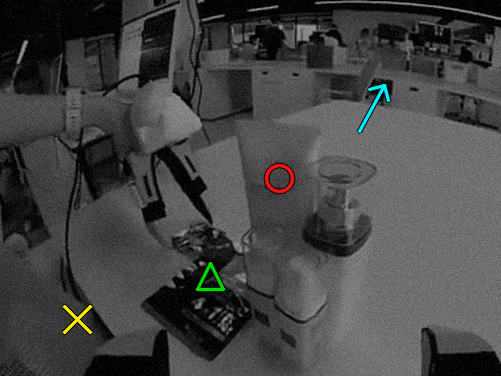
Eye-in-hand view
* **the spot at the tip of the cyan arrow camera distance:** 228 cm
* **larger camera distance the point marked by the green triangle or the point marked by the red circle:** the point marked by the green triangle
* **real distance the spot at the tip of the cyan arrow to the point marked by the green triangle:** 254 cm
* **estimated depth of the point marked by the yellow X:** 24 cm
